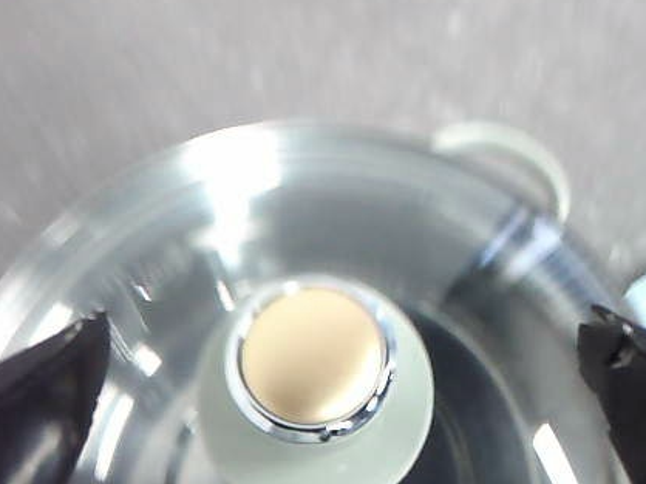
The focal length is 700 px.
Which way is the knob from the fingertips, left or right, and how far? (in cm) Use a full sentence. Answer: With respect to the gripper tips, the lateral displacement of the knob is 0.9cm left.
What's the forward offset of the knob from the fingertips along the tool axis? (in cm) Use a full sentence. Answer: The fingertips would draw level with the knob after a forward move of 3.8cm.
